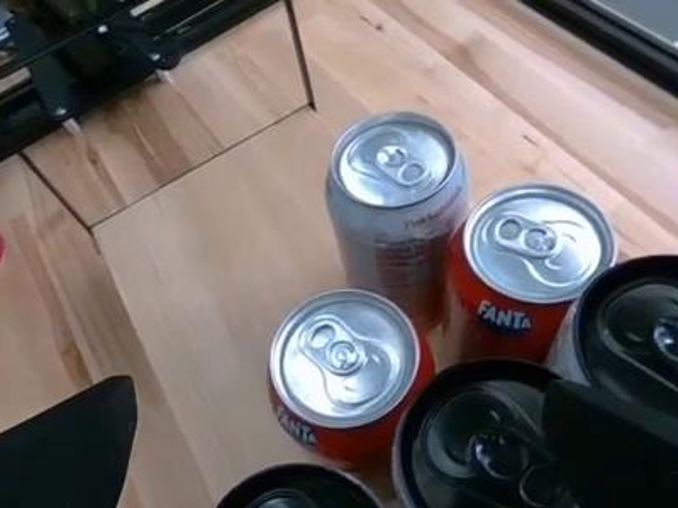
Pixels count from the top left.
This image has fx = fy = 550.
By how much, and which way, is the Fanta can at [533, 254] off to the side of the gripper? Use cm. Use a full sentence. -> The TCP must translate sideways to align with the Fanta can at [533, 254], by 7.5 cm to the right.
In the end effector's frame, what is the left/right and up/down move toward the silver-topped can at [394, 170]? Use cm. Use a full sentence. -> In the gripper's frame, pointing the fingers straight at the silver-topped can at [394, 170] calls for a shift of 2.9 cm to the right and 2.6 cm up.
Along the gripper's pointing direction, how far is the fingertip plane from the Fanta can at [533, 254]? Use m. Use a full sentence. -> The forward distance from the fingertips along the tool axis to the Fanta can at [533, 254] is 0.103 m.
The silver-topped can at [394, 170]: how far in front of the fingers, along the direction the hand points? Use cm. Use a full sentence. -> The approach-axis offset between the TCP and the silver-topped can at [394, 170] is 14.9 cm.
